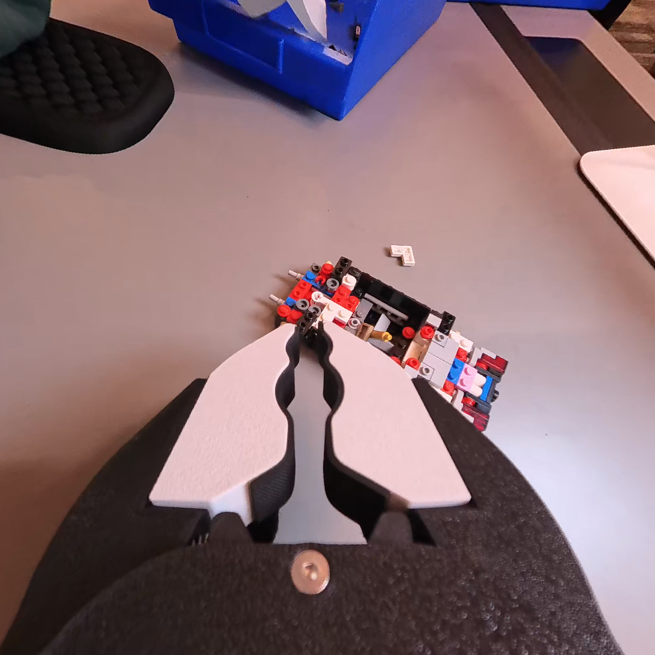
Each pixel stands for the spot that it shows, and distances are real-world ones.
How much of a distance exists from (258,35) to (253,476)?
13.30 inches

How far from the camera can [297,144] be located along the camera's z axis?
28.9cm

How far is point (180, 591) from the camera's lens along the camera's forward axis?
0.04 meters

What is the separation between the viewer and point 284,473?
0.07m

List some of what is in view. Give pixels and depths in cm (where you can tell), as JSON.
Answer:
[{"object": "bin", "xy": [379, 47]}, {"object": "part-built multicoloured lego model", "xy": [391, 320], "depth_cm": 21.8}, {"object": "white board", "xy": [639, 196], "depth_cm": 32.9}, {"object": "table", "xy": [573, 72], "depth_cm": 43.2}]

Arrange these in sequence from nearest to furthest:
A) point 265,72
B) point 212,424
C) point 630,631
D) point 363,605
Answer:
1. point 363,605
2. point 212,424
3. point 630,631
4. point 265,72

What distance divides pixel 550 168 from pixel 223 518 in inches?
16.02

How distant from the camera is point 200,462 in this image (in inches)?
2.65

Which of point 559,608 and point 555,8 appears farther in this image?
point 555,8

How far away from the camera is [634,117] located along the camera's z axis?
1.329ft

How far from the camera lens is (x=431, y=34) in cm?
41.7

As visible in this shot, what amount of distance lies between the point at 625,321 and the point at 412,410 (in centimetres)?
26.9

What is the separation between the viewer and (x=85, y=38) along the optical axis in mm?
276

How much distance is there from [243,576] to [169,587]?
0.01m

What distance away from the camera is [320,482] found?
6.60 inches

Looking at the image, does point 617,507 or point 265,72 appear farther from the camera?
point 265,72

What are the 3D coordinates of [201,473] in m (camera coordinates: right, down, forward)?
(-0.027, 0.031, 0.065)

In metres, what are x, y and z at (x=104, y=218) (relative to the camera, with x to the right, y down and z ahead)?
(-0.157, -0.075, 0.221)
